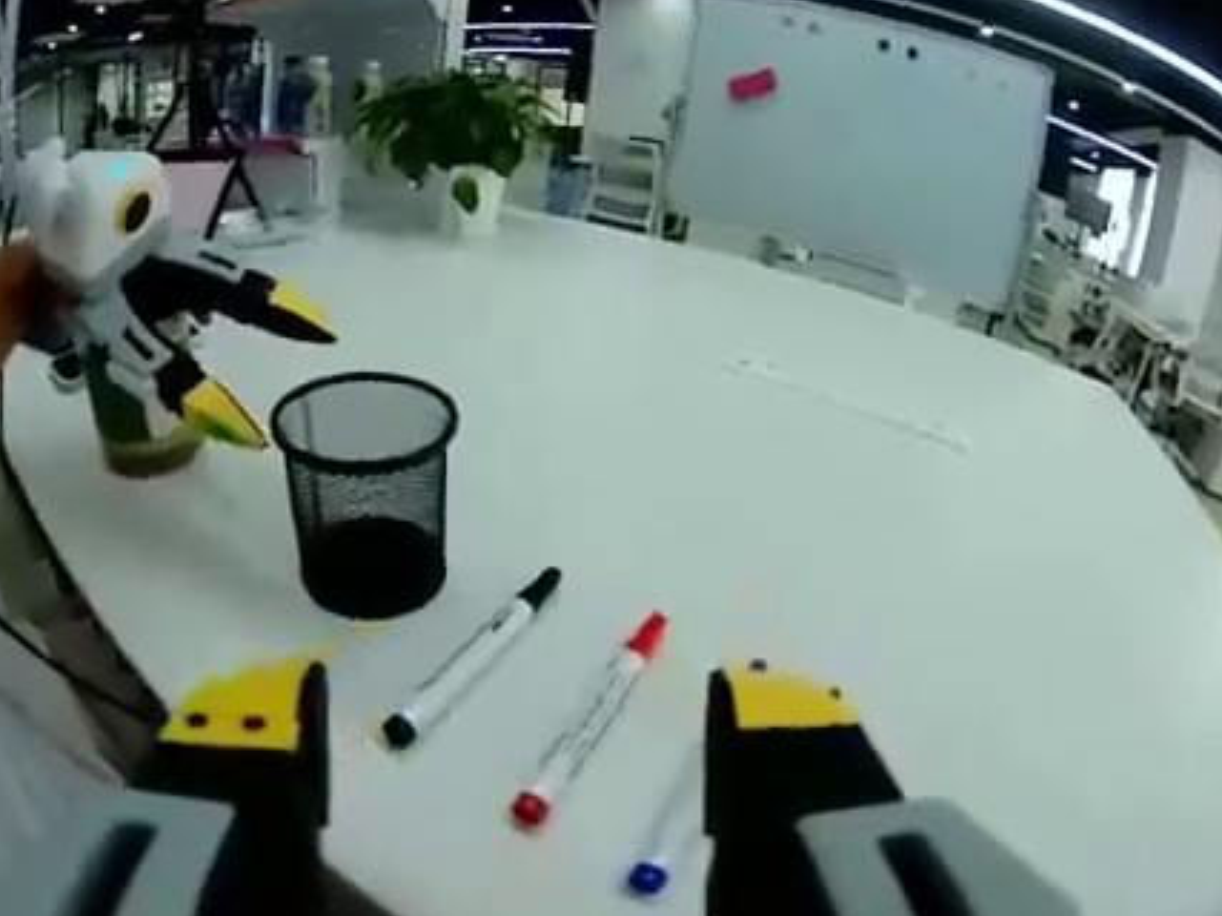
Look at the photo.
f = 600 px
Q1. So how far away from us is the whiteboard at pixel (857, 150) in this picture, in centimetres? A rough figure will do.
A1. around 115 cm

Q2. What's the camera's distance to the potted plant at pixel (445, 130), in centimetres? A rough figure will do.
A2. around 97 cm

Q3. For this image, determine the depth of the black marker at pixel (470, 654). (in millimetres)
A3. around 252 mm

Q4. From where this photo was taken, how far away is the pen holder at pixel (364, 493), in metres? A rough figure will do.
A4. around 0.24 m

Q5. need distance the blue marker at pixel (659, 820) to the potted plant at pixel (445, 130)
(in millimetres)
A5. around 1005 mm

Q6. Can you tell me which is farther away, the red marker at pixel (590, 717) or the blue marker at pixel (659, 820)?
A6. the red marker

